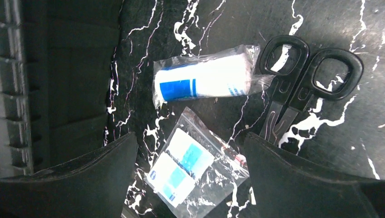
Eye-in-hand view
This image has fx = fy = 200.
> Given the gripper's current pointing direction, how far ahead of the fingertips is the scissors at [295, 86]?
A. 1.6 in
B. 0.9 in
B
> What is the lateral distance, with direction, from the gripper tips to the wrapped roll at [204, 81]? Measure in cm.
Right: 1.1 cm.
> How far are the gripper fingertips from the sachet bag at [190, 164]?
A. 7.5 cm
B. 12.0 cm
A
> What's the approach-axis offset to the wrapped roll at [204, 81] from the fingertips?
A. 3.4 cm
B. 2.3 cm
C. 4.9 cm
A
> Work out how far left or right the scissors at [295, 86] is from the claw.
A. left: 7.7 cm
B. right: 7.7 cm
B
